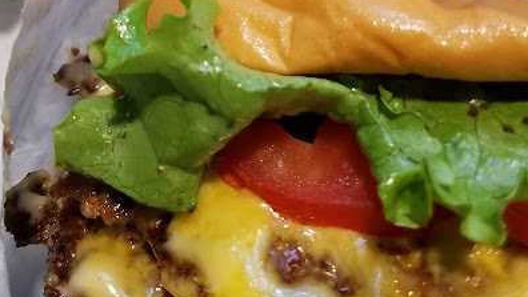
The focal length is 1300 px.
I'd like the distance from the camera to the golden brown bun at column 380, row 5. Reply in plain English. About 8.1 inches from the camera.
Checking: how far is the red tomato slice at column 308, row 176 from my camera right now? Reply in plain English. Close to 8.2 inches.
